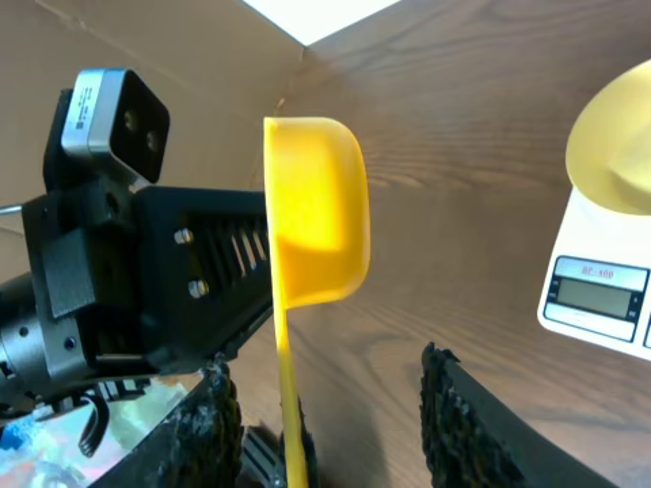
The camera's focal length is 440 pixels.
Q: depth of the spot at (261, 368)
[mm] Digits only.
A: 702
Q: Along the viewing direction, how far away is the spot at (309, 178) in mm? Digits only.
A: 128
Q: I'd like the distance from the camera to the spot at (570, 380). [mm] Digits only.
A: 355
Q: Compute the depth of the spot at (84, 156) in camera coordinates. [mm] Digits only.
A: 176
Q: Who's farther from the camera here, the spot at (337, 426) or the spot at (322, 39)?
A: spot at (322, 39)
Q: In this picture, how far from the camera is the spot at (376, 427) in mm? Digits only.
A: 486
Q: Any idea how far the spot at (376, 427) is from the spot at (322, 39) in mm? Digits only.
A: 800
